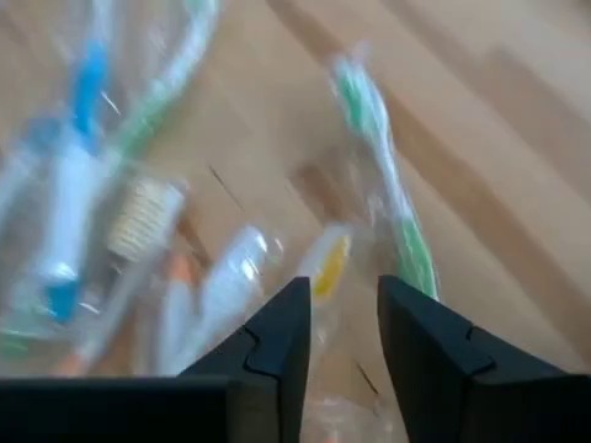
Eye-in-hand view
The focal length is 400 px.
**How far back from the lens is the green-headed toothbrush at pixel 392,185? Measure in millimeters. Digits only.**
158

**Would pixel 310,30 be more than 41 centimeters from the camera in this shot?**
no

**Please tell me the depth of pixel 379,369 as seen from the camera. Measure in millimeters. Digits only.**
136

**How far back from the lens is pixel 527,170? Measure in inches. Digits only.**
6.2

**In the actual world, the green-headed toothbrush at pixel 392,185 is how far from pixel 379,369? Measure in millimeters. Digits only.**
70

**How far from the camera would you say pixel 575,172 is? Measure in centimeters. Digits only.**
15.5

